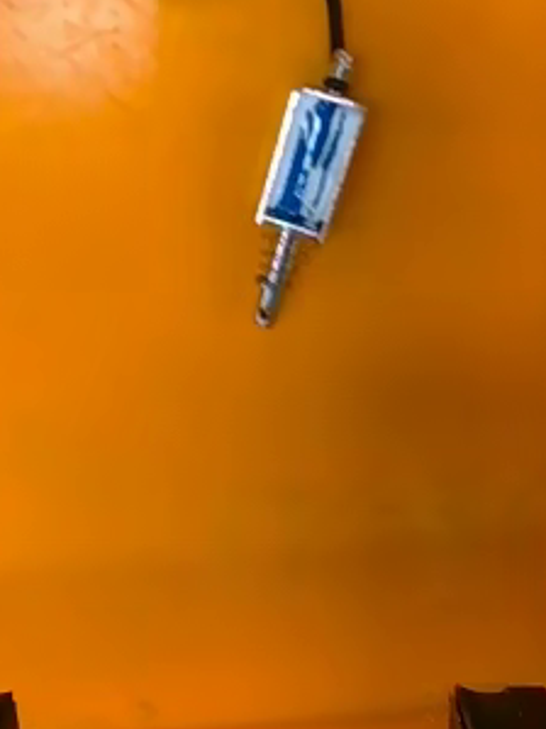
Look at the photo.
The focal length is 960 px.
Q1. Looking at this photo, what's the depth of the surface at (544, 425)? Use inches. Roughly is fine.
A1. About 10 inches.

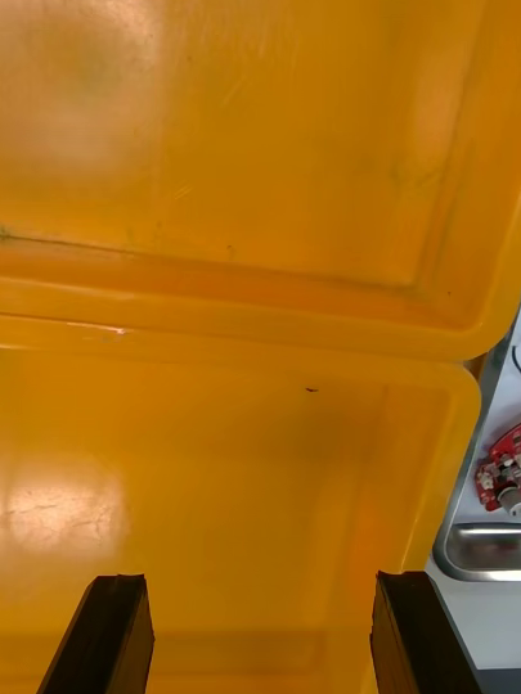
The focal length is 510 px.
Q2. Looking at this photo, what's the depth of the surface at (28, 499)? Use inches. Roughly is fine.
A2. About 12 inches.

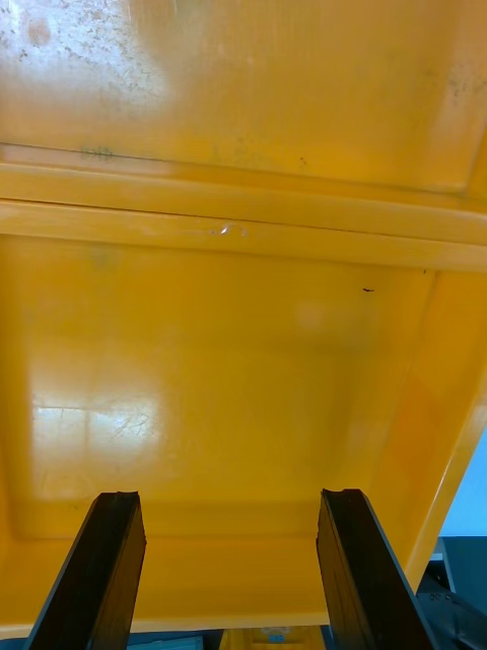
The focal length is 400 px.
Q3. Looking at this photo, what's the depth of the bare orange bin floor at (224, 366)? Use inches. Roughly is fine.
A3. About 11 inches.

